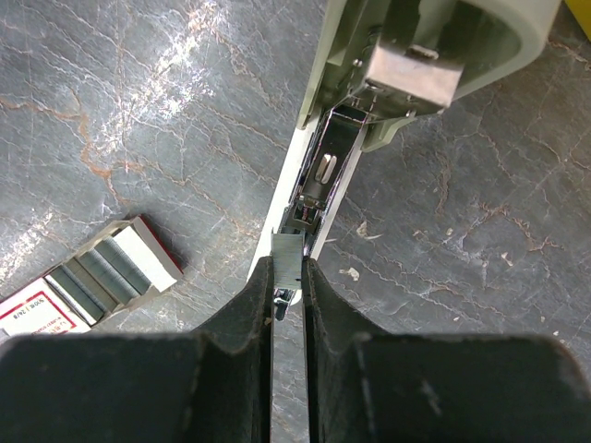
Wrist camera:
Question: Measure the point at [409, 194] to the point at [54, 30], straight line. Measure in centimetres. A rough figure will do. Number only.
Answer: 17

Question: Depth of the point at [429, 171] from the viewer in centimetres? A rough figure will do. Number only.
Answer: 16

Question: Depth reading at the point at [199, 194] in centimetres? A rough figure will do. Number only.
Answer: 17

